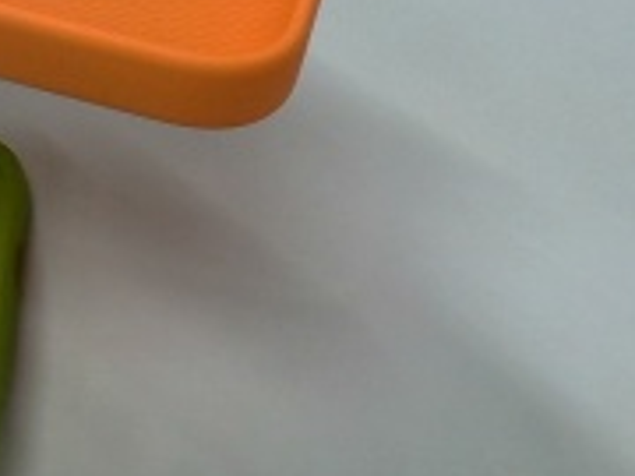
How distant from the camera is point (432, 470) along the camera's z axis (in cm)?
15.4

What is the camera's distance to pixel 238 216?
19.0 centimetres

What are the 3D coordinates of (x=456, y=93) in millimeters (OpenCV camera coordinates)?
(39, -41, 227)

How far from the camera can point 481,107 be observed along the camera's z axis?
22.4 centimetres

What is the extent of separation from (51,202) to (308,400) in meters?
0.081

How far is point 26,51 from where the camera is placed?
0.320 ft

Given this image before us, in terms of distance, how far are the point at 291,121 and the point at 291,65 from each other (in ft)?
0.351

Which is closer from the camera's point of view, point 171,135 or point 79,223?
point 79,223

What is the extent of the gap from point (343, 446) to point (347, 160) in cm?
8.0

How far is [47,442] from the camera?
14.8cm

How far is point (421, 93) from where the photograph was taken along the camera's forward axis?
225mm

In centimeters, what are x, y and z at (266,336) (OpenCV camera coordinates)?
(-1.2, 2.2, 16.9)

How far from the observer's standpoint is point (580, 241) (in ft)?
0.644

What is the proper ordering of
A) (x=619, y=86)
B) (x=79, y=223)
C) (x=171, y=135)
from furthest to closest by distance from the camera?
(x=619, y=86)
(x=171, y=135)
(x=79, y=223)

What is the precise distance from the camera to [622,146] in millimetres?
220

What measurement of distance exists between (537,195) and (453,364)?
0.058 metres

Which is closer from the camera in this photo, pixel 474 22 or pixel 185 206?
pixel 185 206

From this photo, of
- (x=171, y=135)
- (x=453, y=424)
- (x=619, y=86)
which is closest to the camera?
(x=453, y=424)

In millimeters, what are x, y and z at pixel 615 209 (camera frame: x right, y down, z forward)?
(75, -7, 204)

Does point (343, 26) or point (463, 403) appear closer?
point (463, 403)

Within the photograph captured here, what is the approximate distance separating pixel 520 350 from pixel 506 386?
0.010 meters

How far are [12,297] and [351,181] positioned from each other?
8.9 cm

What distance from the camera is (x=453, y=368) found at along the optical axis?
16.9 centimetres
